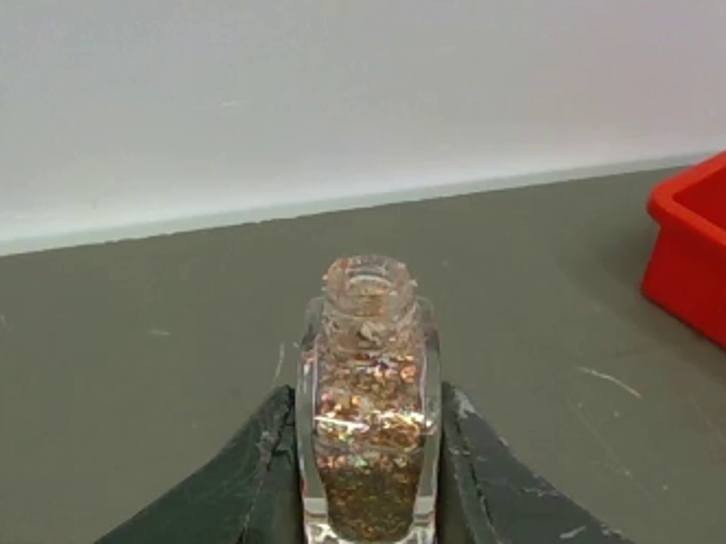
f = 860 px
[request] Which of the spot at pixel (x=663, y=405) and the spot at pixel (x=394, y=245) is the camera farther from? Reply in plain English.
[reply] The spot at pixel (x=394, y=245) is the farther one.
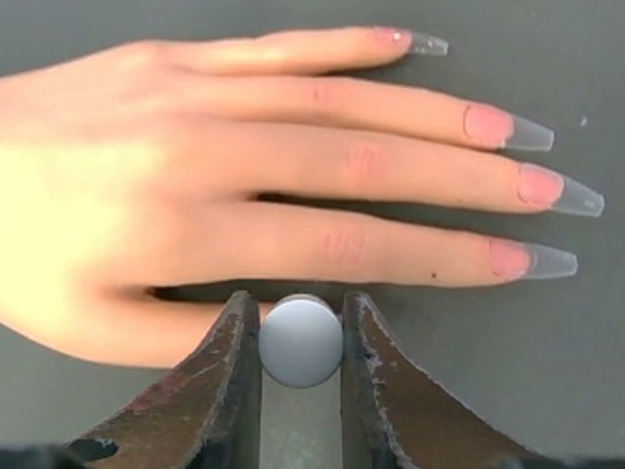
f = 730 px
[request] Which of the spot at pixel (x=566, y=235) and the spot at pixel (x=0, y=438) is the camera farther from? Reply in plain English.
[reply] The spot at pixel (x=0, y=438) is the farther one.
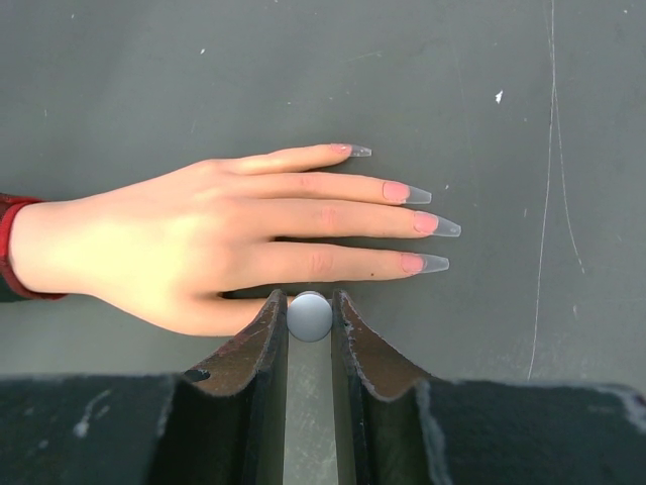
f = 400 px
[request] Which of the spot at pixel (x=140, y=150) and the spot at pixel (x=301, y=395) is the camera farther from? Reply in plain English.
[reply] The spot at pixel (x=140, y=150) is the farther one.
